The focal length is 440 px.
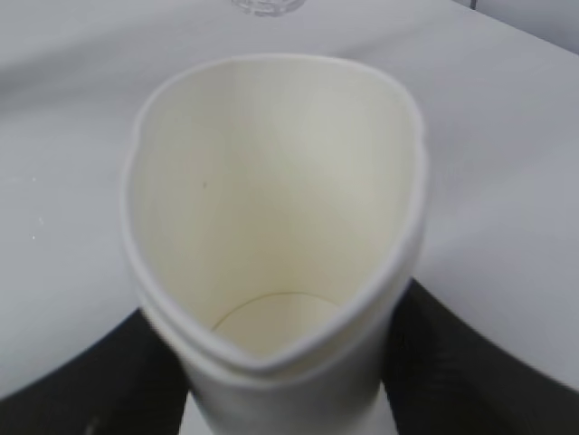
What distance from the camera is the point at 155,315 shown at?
9.1 cm

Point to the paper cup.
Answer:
(272, 246)

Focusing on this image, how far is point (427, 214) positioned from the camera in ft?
0.816

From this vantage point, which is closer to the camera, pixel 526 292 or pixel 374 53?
pixel 526 292

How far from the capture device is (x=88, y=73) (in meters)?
0.424

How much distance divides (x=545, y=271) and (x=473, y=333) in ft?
0.531

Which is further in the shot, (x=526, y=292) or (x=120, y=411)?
(x=526, y=292)

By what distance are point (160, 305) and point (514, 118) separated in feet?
0.945

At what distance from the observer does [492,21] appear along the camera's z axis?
410 mm

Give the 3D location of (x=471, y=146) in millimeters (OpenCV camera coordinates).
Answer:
(117, -35, 289)

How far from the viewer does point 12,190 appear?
313 millimetres

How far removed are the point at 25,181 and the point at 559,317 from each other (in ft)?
1.105

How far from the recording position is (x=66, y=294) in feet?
0.794

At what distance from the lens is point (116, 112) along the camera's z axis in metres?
0.370

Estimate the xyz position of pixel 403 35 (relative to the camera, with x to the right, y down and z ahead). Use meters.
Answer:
(0.103, -0.152, 0.411)

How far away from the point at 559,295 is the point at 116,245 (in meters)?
0.235

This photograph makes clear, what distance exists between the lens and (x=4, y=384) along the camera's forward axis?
0.208m

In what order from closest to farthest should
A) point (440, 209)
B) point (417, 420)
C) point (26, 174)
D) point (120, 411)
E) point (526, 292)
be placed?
point (120, 411)
point (417, 420)
point (526, 292)
point (440, 209)
point (26, 174)
